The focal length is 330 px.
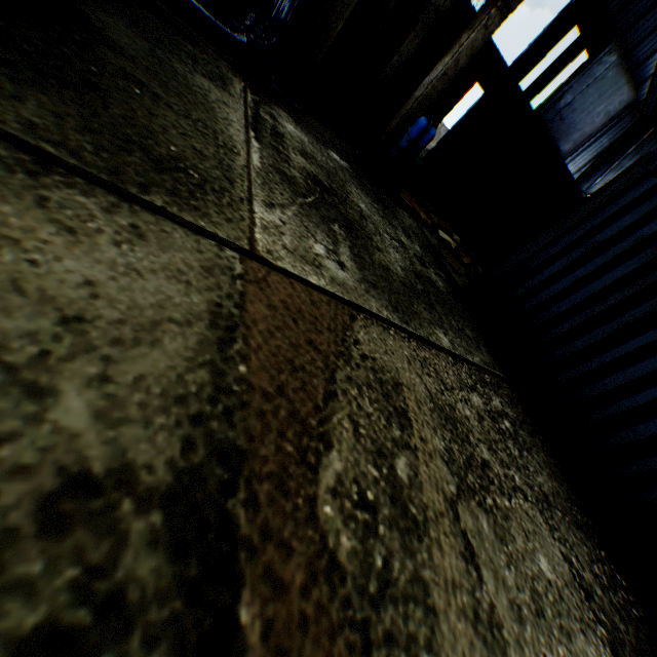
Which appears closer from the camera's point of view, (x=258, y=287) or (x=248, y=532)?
(x=248, y=532)

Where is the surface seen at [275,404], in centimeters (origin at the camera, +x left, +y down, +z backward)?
(26, 38, -162)

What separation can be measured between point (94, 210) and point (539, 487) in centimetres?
408

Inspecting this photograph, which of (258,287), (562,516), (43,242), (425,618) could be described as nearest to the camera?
(43,242)

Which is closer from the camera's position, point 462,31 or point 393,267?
point 393,267

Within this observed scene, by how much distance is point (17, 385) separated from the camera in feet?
3.29

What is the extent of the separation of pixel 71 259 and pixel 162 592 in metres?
1.27

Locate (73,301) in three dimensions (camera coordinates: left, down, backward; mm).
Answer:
(982, -105, -1265)

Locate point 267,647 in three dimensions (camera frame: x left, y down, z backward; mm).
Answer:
(191, 999, -1029)

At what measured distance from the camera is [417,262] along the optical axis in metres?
5.14

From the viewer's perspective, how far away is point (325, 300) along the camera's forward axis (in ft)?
8.38

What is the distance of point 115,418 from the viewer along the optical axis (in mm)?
1125

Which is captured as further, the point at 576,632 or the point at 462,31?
the point at 462,31

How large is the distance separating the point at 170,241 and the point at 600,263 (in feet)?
17.5

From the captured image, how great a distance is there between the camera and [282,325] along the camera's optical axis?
2.02 metres

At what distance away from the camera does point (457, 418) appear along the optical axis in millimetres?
2850

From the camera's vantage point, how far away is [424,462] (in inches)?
84.7

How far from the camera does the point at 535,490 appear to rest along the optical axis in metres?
3.04

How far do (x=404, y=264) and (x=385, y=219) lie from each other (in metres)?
1.23

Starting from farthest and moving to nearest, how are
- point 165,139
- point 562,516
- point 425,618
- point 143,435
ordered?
1. point 562,516
2. point 165,139
3. point 425,618
4. point 143,435

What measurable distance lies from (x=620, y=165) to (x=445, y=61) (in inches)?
969

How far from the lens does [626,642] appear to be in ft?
8.22

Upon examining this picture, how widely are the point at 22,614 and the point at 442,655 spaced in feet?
5.11
